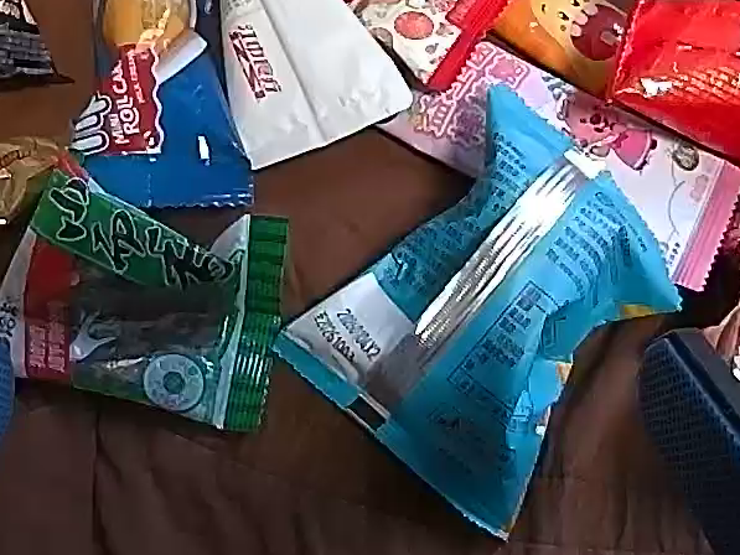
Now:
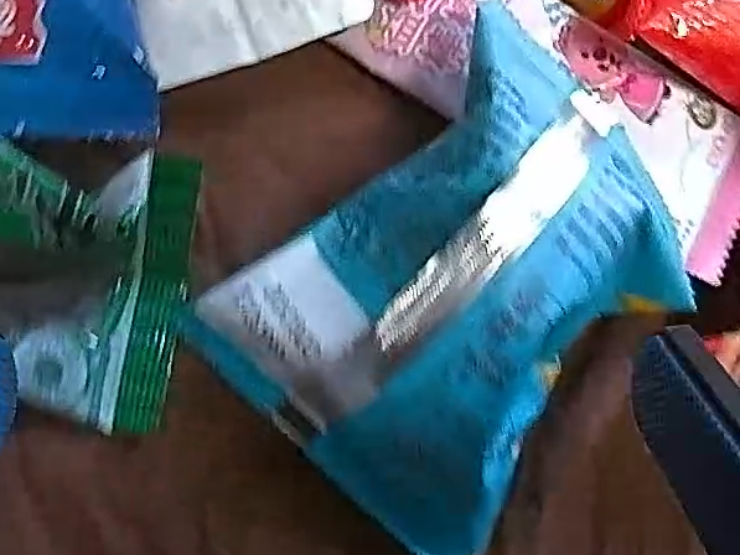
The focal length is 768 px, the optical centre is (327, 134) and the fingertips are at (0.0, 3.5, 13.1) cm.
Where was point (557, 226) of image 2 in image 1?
[547, 242]
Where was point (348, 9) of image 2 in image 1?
[393, 102]
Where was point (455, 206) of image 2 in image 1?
[472, 237]
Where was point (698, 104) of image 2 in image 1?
[681, 151]
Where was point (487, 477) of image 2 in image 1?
[512, 443]
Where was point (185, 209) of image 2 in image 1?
[276, 259]
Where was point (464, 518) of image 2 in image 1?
[498, 480]
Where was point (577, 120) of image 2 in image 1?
[567, 168]
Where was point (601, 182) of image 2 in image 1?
[583, 210]
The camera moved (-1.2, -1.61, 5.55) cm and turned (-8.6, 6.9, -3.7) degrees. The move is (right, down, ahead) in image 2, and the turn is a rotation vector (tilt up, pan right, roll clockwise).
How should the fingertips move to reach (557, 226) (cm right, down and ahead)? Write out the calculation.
Same point in image 1: (547, 242)
Lens distortion: small
Corrected for the turn = (547, 242) rotated by (8.6, -6.9, 3.7) degrees = (444, 135)
Disparity in x = 444 − 557 = -113 px
Pixels from centre = 444 − 327 = 117 px
Depth = (focal length × move right − pixels from centre × move ahead) / disparity = (768 × (-1.2) − 117 × 5.55) / (-113) = (-921.6 − 649.35) / (-113) = -1570.95 / (-113) = 13.9 cm
Right of the camera = (x − centre x) × depth / focal length = (557 − 327) × 13.9 / 768 = 4.2 cm
Down from the camera = (y − centre y) × depth / focal length = (226 − 134) × 13.9 / 768 = 1.7 cm
Offset = (right, down, depth) − fingertips = (4.2, 1.7, 13.9) − (0.0, 3.5, 13.1) = (4.2, -1.8, 0.8) cm
Between the fingers? maybe
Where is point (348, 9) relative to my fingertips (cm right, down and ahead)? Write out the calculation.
Same point in image 1: (393, 102)
Lens distortion: small
Corrected for the turn = (393, 102) rotated by (8.6, -6.9, 3.7) degrees = (306, -13)
Disparity in x = 306 − 348 = -42 px
Pixels from centre = 306 − 327 = -21 px
Depth = (focal length × move right − pixels from centre × move ahead) / disparity = (768 × (-1.2) − (-21) × 5.55) / (-42) = (-921.6 − (-116.55)) / (-42) = -805.05 / (-42) = 19.2 cm
Right of the camera = (x − centre x) × depth / focal length = (348 − 327) × 19.2 / 768 = 0.5 cm
Down from the camera = (y − centre y) × depth / focal length = (9 − 134) × 19.2 / 768 = -3.1 cm
Offset = (right, down, depth) − fingertips = (0.5, -3.1, 19.2) − (0.0, 3.5, 13.1) = (0.5, -6.6, 6.1) cm
Between the fingers? no
